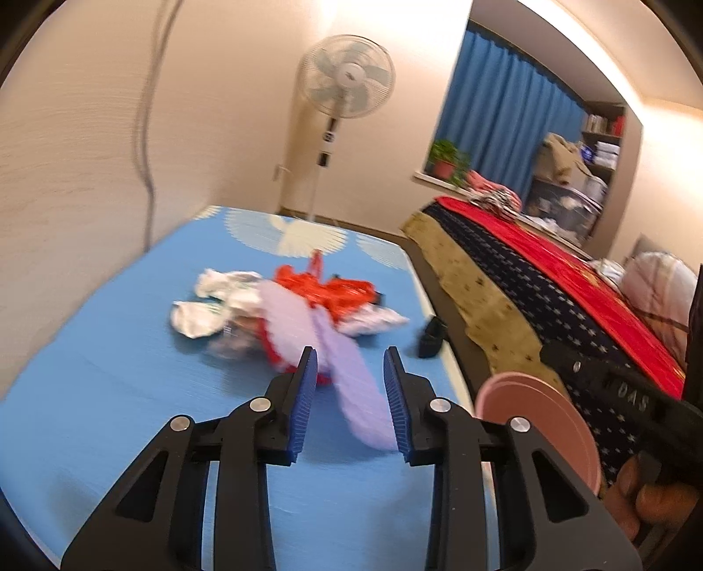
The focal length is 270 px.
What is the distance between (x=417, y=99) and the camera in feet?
4.23

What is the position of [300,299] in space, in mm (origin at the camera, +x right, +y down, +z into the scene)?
(-50, 12, 264)

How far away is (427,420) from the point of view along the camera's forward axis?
0.246ft

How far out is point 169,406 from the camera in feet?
0.57

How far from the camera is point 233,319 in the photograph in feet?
0.80

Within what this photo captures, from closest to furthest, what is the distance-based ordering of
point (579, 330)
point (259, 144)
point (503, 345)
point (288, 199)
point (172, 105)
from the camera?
point (172, 105), point (579, 330), point (503, 345), point (259, 144), point (288, 199)

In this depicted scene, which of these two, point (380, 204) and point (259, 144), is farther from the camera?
point (380, 204)

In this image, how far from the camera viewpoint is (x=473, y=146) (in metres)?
1.99

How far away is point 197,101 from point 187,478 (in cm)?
53.7

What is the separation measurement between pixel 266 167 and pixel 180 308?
93.3cm

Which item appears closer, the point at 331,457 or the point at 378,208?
the point at 331,457

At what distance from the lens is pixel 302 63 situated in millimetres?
902

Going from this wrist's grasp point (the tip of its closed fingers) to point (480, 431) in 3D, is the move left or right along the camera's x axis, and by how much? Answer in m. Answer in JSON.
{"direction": "right", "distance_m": 0.040}

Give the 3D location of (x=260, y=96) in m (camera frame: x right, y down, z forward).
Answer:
(-0.276, -0.578, 0.640)

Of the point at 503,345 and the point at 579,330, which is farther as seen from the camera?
the point at 503,345

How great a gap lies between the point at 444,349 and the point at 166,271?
40.5cm

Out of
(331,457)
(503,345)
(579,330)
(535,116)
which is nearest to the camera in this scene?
(331,457)

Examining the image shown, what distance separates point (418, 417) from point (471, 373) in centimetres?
62.7

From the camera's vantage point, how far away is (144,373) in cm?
18.8

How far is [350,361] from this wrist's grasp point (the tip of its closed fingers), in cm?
11.9

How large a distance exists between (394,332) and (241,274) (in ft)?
0.72

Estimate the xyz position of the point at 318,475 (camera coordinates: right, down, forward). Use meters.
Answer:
(-0.025, 0.143, 0.168)

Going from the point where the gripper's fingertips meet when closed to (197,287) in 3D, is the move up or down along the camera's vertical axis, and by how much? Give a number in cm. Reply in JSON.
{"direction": "up", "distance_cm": 3.4}

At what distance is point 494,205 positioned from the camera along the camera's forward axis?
936mm

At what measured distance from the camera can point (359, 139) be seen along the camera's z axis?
1399 mm

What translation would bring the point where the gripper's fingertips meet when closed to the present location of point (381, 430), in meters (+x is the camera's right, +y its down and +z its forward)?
(0.021, 0.066, 0.040)

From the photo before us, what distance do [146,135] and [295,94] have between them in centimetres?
106.6
